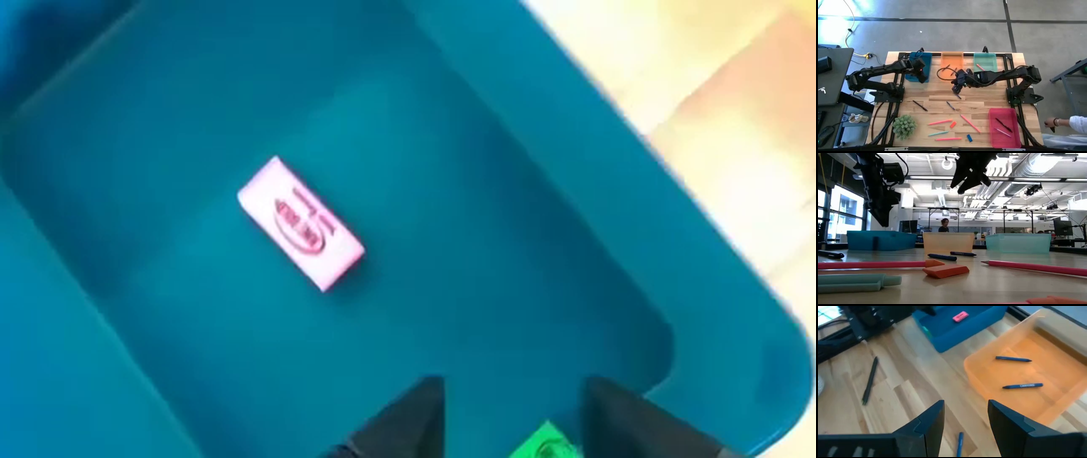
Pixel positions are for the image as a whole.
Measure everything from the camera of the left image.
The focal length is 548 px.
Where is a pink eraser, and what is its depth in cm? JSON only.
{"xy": [302, 222], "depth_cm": 19.4}
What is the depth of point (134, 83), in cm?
21.0
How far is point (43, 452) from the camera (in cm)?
16.8
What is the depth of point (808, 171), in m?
0.19
